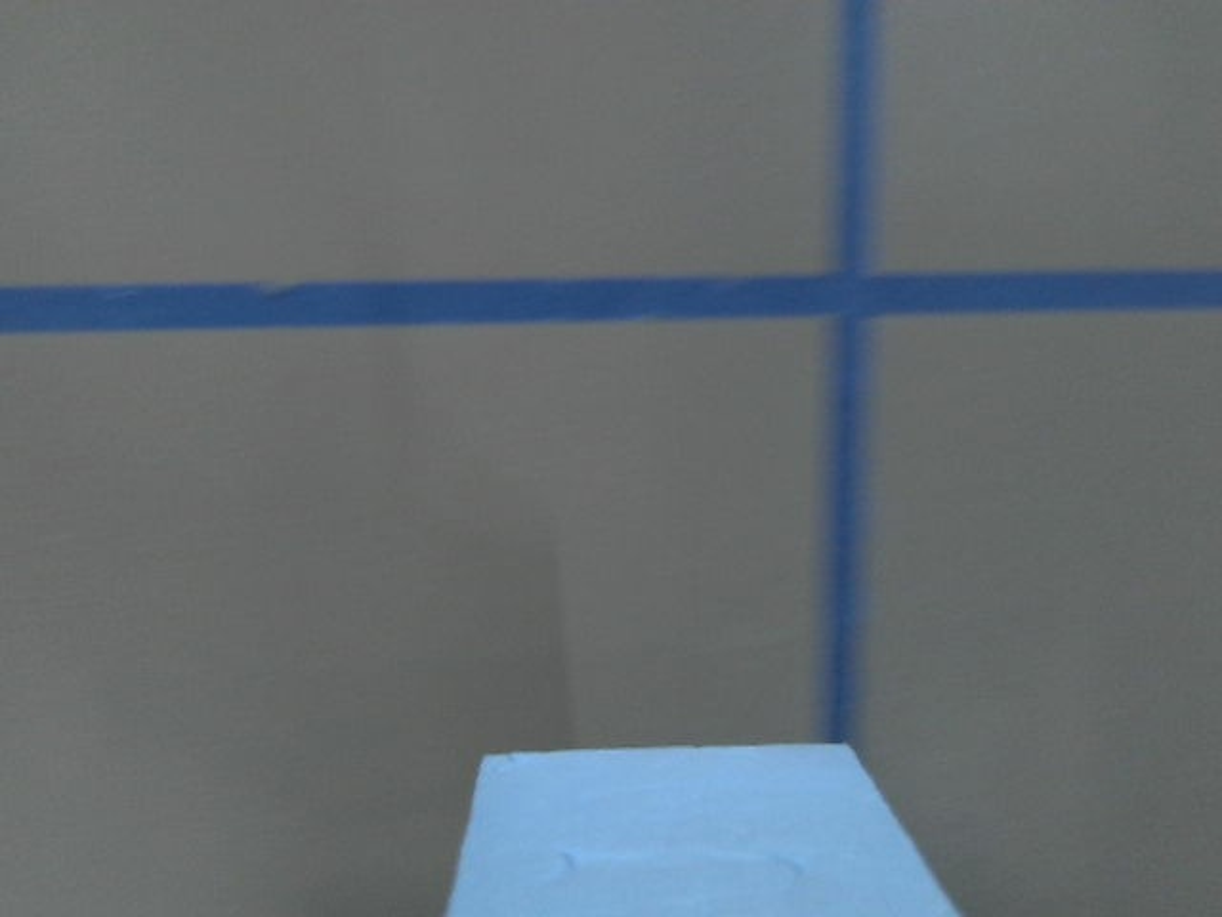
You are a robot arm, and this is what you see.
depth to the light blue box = 128 mm.
